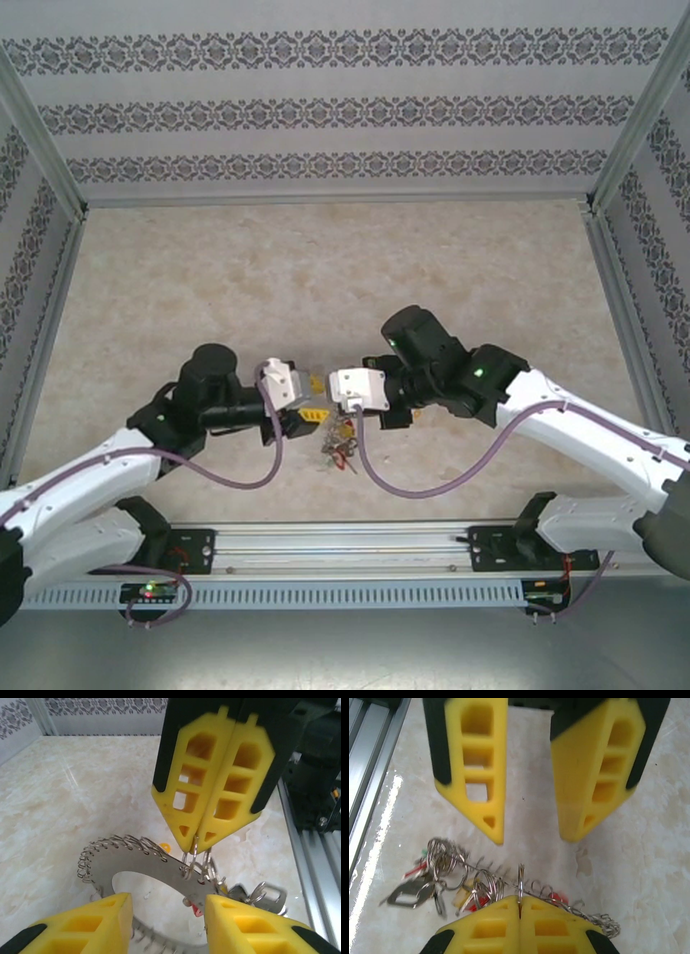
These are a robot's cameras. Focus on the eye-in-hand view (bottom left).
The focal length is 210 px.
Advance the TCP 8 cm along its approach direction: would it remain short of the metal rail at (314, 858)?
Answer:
yes
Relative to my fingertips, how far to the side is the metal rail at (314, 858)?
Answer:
206 mm right
